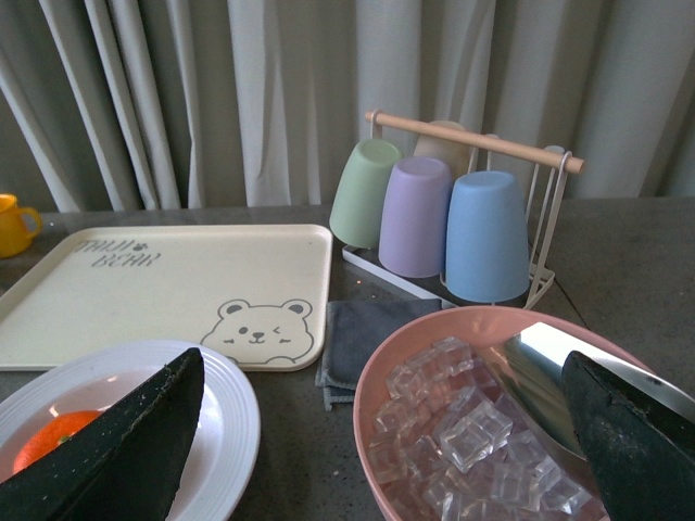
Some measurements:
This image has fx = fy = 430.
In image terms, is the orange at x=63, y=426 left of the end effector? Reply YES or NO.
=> YES
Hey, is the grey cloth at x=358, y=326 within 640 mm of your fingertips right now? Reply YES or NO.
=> YES
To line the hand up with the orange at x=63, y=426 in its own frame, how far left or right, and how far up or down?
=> 193 mm left, 160 mm down
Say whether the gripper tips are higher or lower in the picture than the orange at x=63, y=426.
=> higher
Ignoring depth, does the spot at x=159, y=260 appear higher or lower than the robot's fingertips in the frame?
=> higher
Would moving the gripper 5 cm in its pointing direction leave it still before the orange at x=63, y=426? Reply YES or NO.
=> YES
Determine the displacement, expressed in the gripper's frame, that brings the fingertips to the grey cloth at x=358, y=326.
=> 2 mm right, 199 mm down, 267 mm forward
